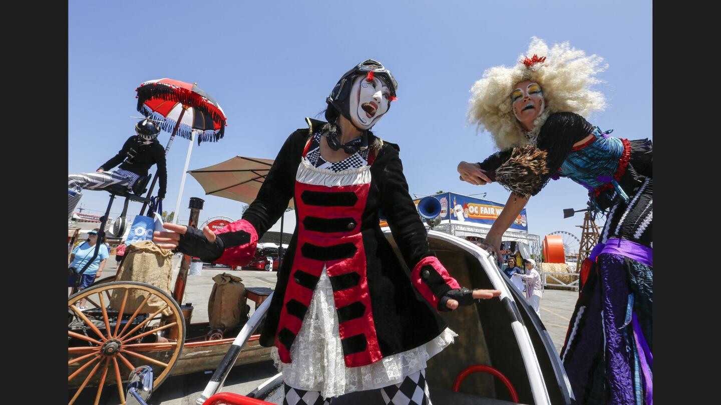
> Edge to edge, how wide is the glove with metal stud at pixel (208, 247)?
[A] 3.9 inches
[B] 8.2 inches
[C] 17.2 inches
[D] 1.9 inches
[A] 3.9 inches
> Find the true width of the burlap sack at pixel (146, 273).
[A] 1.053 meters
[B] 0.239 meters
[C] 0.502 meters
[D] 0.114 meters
[C] 0.502 meters
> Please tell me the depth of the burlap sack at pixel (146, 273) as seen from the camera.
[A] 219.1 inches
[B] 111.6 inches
[B] 111.6 inches
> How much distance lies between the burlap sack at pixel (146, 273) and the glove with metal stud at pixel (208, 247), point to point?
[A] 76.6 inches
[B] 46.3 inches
[A] 76.6 inches
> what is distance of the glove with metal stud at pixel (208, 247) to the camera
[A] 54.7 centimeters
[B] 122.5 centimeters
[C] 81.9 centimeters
[B] 122.5 centimeters
